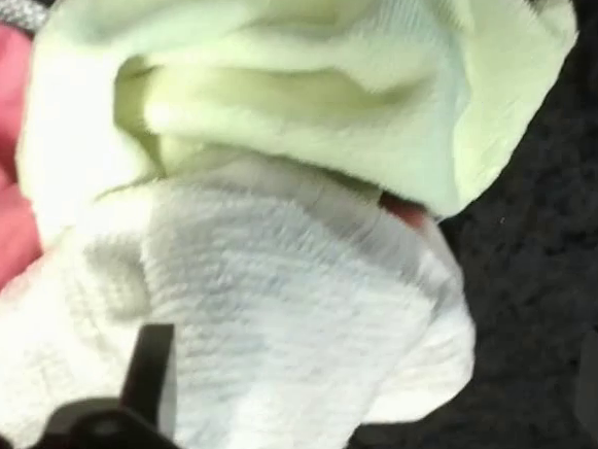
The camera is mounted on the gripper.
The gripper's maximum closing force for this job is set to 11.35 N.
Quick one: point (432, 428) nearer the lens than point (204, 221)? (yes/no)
No

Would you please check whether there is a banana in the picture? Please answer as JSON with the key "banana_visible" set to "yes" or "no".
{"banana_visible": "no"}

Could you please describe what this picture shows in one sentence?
A close view of a crumpled pale yellow-green cloth and a ribbed white cloth lying together, with some pinkish-red material at the left, a dark surface at the right and a black gripper part at the lower left.

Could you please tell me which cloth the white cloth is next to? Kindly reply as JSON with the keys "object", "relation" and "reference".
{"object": "white cloth", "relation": "next to", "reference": "pale yellow-green cloth"}

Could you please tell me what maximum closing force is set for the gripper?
11.35 N

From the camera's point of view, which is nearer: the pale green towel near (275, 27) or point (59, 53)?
Point (59, 53)

